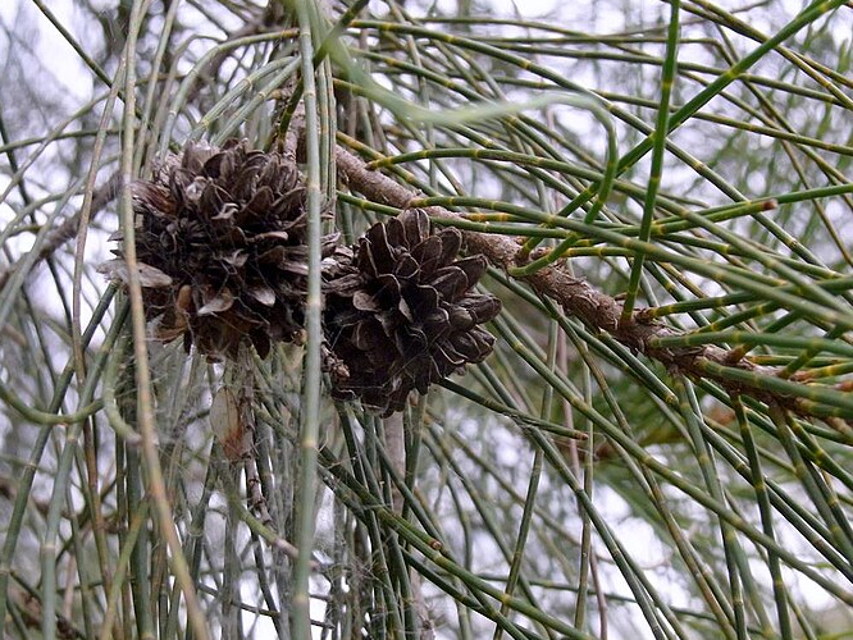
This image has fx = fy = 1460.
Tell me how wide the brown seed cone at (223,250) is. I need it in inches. 0.6 inches
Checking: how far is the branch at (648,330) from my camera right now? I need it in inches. 4.8 inches
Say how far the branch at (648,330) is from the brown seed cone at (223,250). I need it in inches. 1.4 inches
